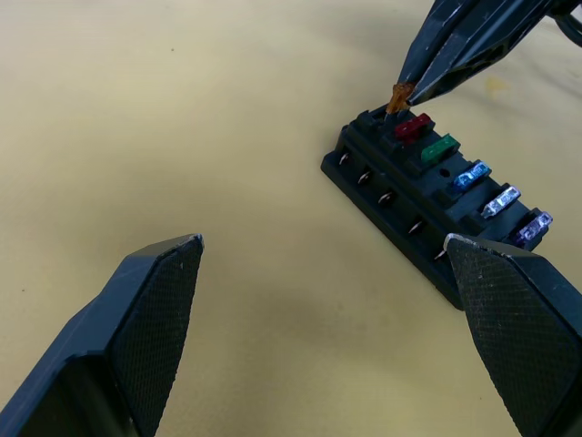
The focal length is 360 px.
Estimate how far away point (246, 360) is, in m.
0.112
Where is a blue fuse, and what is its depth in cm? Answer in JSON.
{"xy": [466, 179], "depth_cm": 13.6}
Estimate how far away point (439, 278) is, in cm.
13.8
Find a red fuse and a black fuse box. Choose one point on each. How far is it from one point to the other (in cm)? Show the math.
Red fuse: at (409, 131), depth ≈ 14.0 cm
Black fuse box: at (406, 196), depth ≈ 14.1 cm
Difference in the image plane ≈ 2.5 cm
Depth difference = 14.1 - 14.0 = 0.1 cm
Total distance = sqrt(difference in the image plane^2 + depth difference^2) = sqrt(2.5^2 + 0.1^2) = 2.5 cm
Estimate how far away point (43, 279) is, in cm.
12.0
